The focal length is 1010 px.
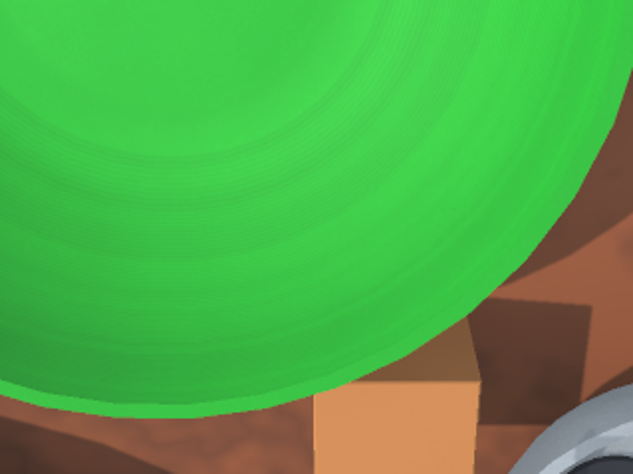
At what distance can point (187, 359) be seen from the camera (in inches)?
7.06

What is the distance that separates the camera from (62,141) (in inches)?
7.40

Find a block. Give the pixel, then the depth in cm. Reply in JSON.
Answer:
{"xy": [401, 431], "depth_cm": 18.7}

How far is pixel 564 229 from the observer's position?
0.201 metres

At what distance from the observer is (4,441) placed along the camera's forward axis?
22.8cm

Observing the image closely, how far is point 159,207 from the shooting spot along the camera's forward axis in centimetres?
19.0

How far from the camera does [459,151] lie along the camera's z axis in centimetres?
17.1
